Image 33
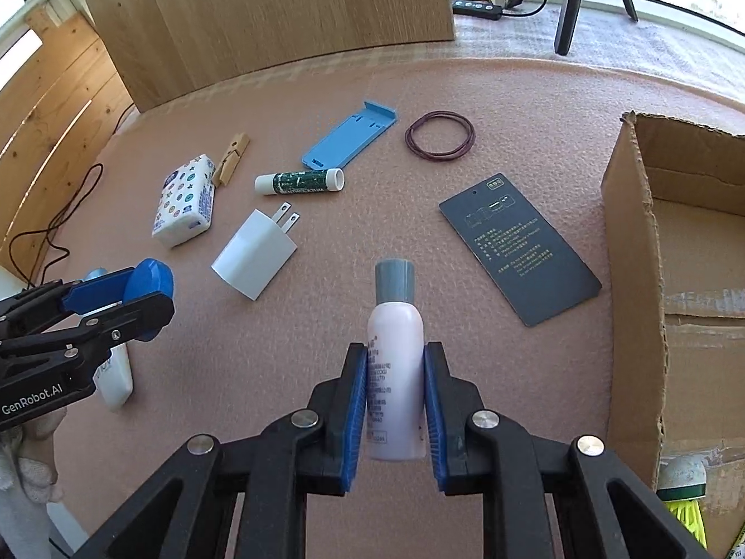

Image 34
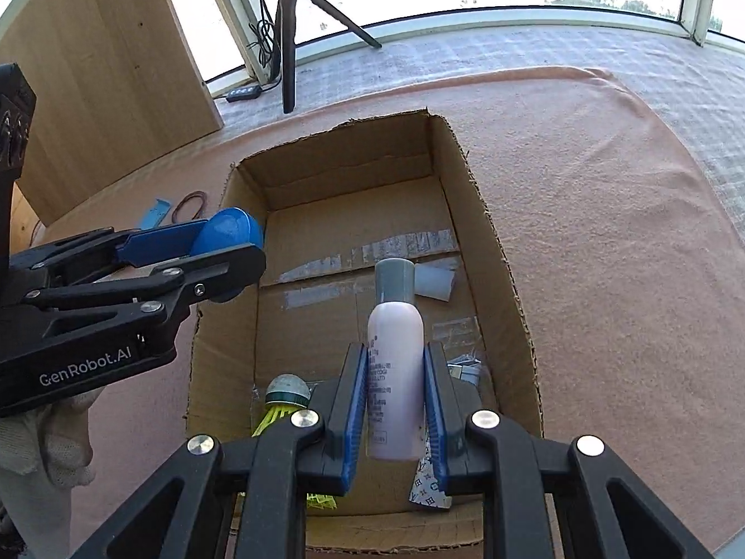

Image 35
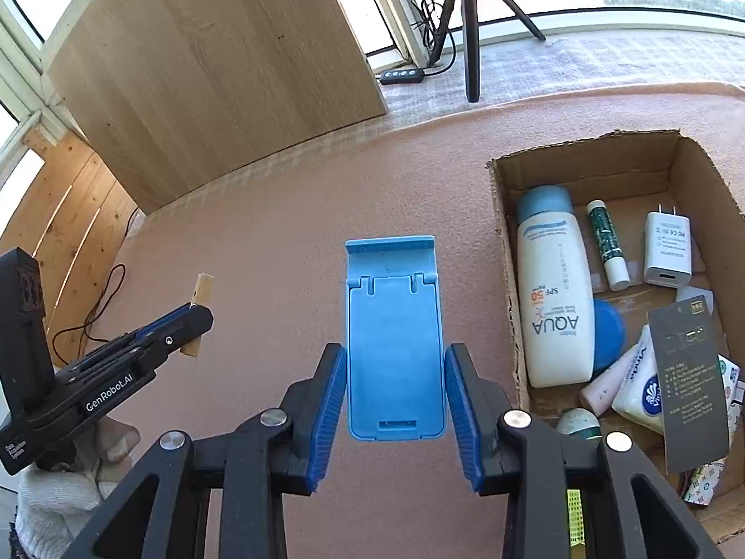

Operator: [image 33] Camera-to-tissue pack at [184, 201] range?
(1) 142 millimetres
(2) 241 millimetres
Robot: (2) 241 millimetres
